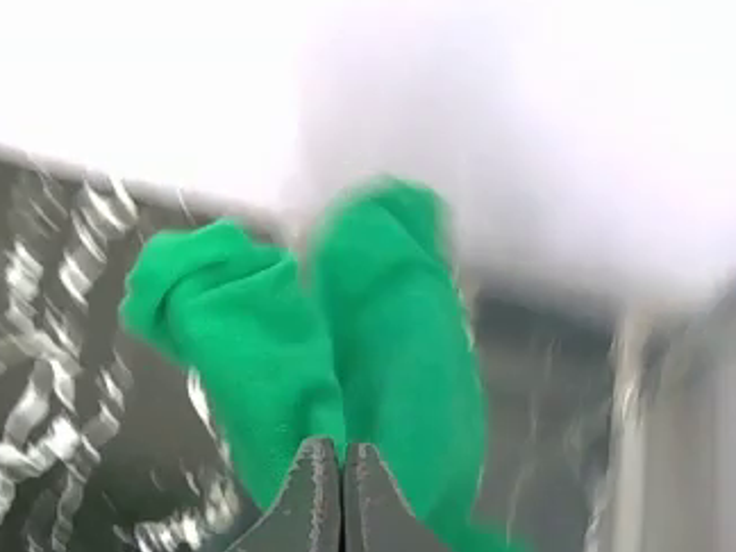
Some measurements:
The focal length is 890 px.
Along the camera's viewing axis, the surface at (580,375) is 0.626 meters out.
The distance from the camera to the surface at (555,278) is 0.632 meters.
The surface at (55,244) sits 0.598 meters from the camera.
Taking depth into account, the surface at (607,30) and the surface at (580,375) are 0.273 meters apart.
Measured from the camera, the surface at (141,214) is 0.619 meters away.
The surface at (64,453) is at a depth of 0.538 meters.
